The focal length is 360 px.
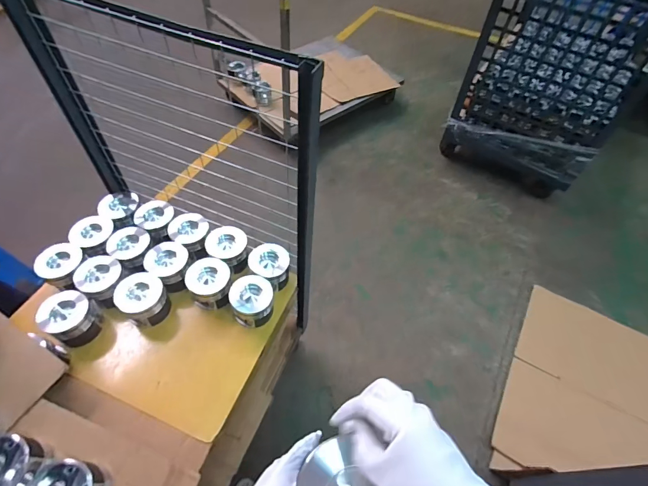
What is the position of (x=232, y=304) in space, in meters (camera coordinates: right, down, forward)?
(-0.241, 0.163, 0.950)

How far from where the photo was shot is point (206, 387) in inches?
36.28

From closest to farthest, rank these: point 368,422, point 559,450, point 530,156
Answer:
point 368,422
point 559,450
point 530,156

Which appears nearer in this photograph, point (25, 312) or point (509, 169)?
point (25, 312)

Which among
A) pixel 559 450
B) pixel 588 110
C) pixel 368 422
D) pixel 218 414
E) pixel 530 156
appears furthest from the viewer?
pixel 530 156

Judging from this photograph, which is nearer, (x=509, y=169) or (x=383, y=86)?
(x=509, y=169)

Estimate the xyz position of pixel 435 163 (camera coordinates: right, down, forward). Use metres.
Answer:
(0.685, -0.486, 2.203)

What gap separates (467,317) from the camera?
1.588 metres

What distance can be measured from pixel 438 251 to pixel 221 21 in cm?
161.8

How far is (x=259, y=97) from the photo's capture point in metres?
2.024

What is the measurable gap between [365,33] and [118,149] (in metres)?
2.084

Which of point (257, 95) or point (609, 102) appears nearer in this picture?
point (609, 102)

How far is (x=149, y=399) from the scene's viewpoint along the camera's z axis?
0.880 m

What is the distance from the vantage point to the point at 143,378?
2.976 feet

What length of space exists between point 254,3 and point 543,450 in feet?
8.813

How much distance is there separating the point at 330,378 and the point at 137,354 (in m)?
0.781

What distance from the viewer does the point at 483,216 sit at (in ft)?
6.190

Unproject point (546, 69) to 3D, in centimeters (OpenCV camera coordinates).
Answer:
(98.8, -77.1, 159.4)

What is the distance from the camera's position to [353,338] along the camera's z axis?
1.518 m

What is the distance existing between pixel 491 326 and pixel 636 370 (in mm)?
573

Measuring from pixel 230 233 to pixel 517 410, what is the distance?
1.389 m

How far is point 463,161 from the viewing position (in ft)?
6.909

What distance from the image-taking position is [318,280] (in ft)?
5.087
